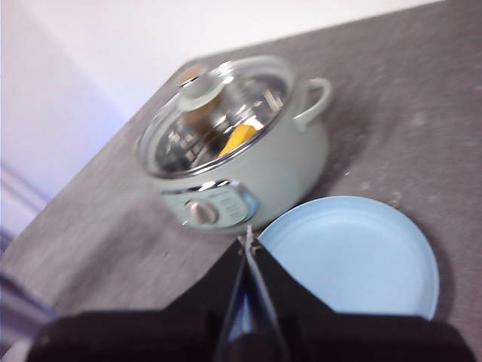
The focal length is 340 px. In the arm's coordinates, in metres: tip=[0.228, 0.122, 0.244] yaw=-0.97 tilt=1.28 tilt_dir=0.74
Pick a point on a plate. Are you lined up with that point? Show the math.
Plate: pixel (354, 256)
Where the gripper would land if it went straight down: below the picture
Offset right in the picture ≈ 0.029 m
Offset up in the picture ≈ 0.144 m
Picture right, in the arm's axes = (cos(yaw), sin(yaw)) = (cos(-0.97), sin(-0.97)) = (0.565, -0.825)
Picture up, in the arm's axes = (-sin(yaw), cos(yaw)) = (0.825, 0.565)
Move = offset right × picture right + offset up × picture up = 0.029 × (0.565, -0.825) + 0.144 × (0.825, 0.565) = (0.135, 0.057) m
New position = tip + move = (0.228, 0.122) + (0.135, 0.057) = (0.363, 0.179) m
Distance to move = √(0.135² + 0.057²) = 0.147 m
Lined up (within 0.02 m)? 0.147 ≥ 0.02, so no
